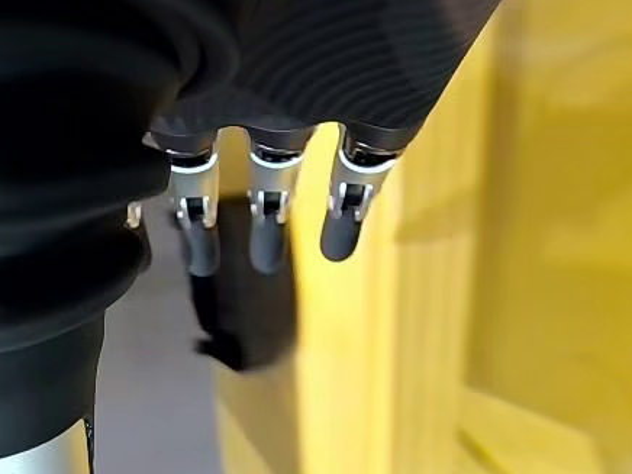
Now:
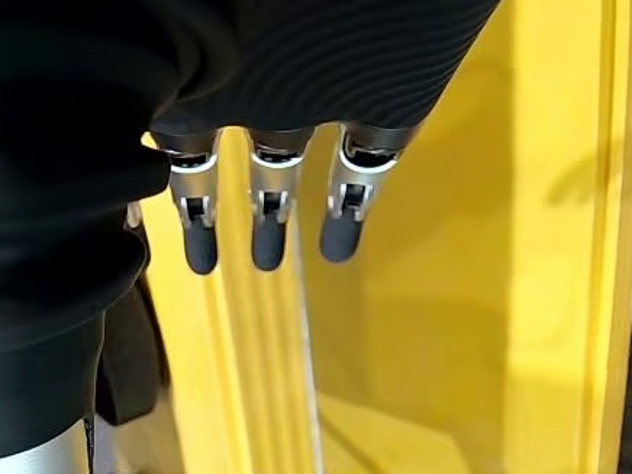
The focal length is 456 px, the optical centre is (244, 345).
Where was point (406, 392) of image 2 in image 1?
[538, 382]
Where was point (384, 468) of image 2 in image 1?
[496, 459]
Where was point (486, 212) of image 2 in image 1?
out of view
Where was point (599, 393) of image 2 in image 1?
out of view
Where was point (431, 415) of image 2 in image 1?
[564, 410]
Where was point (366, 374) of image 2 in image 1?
[491, 360]
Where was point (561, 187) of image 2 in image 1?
out of view
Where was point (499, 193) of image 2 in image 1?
out of view
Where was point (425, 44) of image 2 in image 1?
on the gripper
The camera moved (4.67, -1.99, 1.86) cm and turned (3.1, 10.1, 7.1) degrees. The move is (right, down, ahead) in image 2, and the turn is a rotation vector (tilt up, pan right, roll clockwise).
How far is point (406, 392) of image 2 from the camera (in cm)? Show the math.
In image 1: (538, 382)
Lens distortion: small
With the camera's turn undone = (538, 382) rotated by (-3.1, -10.1, -7.1) degrees = (439, 374)
Shift in x = 439 − 406 = 33 px
Pixels from centre = 439 − 244 = 195 px
Depth = (focal length × move right − pixels from centre × move ahead) / shift = (456 × 4.67 − 195 × 1.86) / 33 = (2129.52 − 362.7) / 33 = 1766.82 / 33 = 53.5 cm
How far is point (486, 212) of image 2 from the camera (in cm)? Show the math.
In image 1: out of view, so can't triangulate
Depth by eye ≈ 41.1 cm
